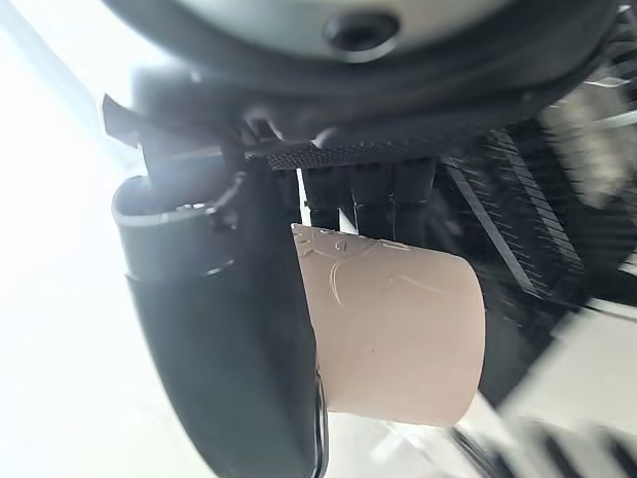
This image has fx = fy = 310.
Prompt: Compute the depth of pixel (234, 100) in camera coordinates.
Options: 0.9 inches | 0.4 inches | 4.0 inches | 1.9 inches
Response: 1.9 inches

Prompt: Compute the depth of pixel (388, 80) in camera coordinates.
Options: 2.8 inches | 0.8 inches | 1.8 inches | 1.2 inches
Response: 1.8 inches

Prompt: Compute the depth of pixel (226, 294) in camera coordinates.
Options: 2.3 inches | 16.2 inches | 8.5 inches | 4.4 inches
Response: 2.3 inches

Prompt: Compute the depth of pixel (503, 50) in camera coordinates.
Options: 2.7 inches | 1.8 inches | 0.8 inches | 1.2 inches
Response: 1.8 inches

